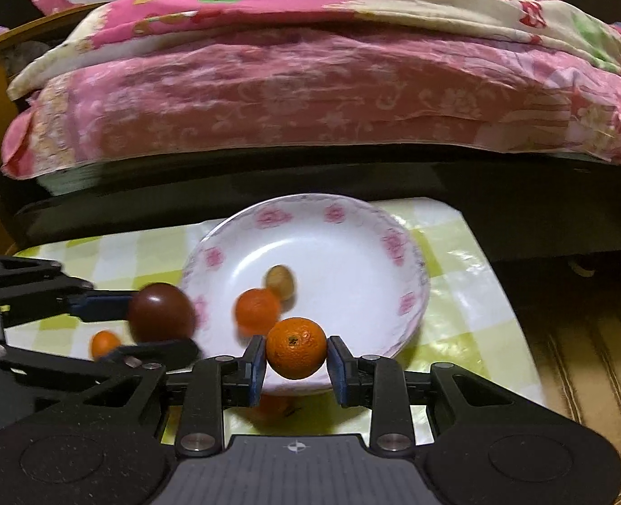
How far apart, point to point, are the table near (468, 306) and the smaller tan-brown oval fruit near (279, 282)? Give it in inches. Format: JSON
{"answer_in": 5.8}
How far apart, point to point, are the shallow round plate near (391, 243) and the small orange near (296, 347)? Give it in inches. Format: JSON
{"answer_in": 5.8}
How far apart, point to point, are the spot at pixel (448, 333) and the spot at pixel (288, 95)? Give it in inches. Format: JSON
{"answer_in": 9.2}
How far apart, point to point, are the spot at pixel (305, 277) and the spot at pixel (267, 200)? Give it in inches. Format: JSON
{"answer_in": 3.9}
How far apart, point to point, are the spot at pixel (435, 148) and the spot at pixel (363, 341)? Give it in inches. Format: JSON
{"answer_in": 7.9}
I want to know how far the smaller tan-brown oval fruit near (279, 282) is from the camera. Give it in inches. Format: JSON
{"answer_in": 9.5}
